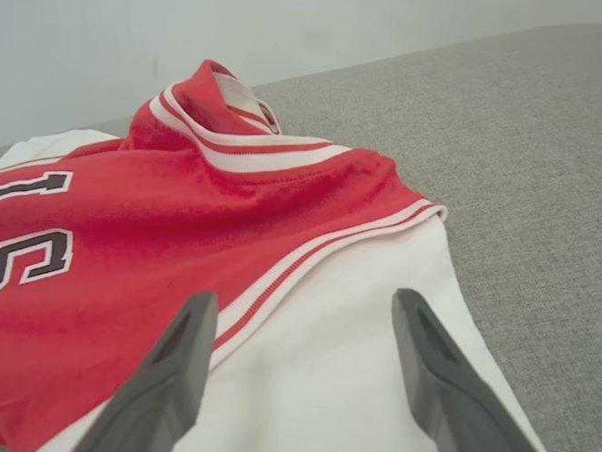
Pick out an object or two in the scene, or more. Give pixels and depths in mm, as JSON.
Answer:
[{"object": "white sleeve", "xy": [301, 439], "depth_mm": 126}]

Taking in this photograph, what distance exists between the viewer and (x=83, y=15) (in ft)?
1.727

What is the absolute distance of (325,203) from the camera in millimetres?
202

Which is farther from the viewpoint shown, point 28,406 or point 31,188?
point 31,188

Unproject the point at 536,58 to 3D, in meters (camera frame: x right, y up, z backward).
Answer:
(0.174, 0.123, -0.335)

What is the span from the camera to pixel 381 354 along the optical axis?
0.142 metres

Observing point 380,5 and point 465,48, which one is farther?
point 380,5

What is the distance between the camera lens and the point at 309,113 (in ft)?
1.020

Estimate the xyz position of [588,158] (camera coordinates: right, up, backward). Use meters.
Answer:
(0.140, 0.033, -0.213)

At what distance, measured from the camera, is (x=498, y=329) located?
0.477 ft

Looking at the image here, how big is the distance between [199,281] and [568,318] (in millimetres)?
135

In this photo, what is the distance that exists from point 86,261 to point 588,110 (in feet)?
0.900

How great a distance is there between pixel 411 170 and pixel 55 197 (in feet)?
0.534

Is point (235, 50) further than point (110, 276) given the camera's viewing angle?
Yes

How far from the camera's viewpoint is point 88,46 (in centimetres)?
54.2

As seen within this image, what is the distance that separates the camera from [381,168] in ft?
0.693

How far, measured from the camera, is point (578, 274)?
0.158 metres
